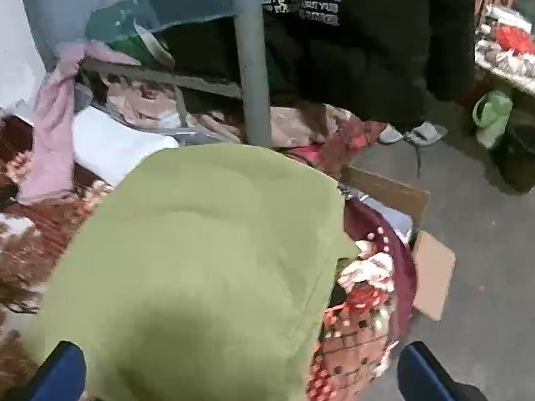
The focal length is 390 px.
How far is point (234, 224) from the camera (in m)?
0.510
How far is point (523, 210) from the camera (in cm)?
151.9
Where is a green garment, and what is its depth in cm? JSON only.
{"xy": [190, 291], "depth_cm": 44.1}
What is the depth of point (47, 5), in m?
0.957
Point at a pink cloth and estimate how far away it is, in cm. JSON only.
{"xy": [52, 162], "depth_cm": 90.5}
